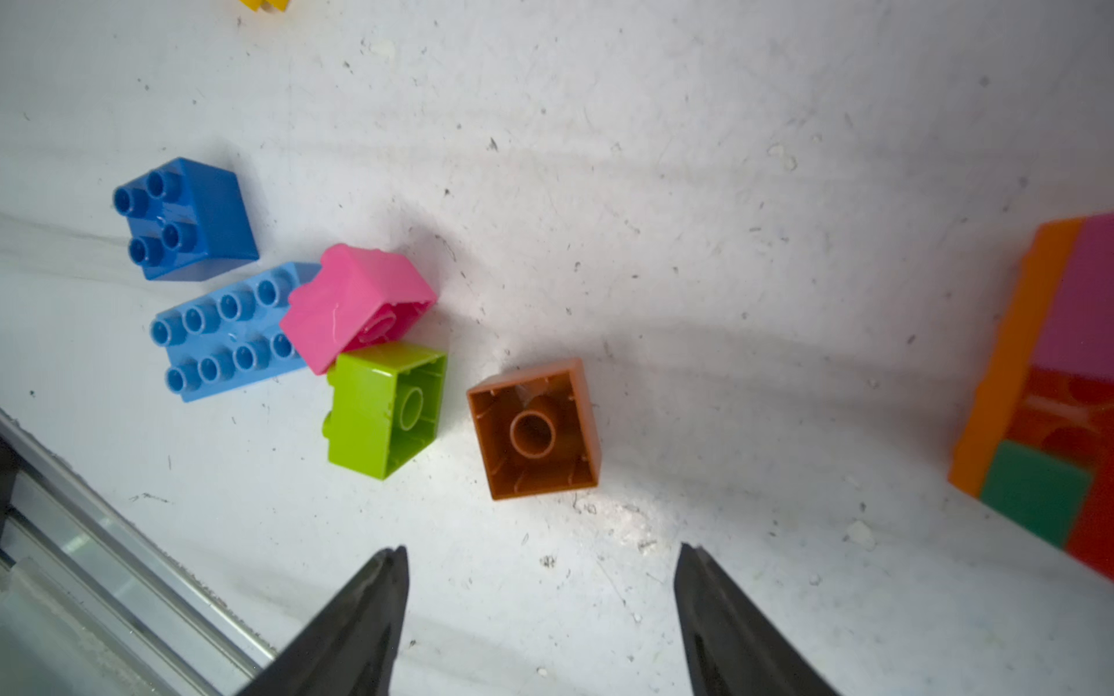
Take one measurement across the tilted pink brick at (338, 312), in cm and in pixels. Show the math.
Real span ≈ 4.1 cm
Edge pixels: (295, 346), (408, 259)
Span in the image = √((408 − 295)² + (346 − 259)²) = 143 px
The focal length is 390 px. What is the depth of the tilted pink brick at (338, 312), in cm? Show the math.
Depth = focal length × real span ÷ span in the image = 390 × 4.1 ÷ 143 = 11.2 cm
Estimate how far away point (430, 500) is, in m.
0.145
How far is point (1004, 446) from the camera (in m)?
0.093
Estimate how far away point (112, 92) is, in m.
0.153
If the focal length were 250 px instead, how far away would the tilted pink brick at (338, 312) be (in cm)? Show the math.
Depth = focal length × real span ÷ span in the image = 250 × 4.1 ÷ 143 = 7.2 cm
